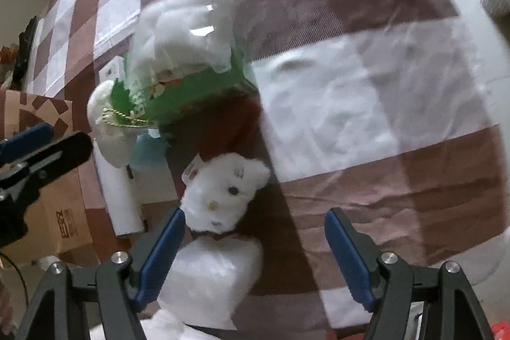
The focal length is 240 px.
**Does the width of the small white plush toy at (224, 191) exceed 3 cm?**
yep

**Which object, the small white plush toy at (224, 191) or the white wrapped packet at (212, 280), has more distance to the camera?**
the small white plush toy

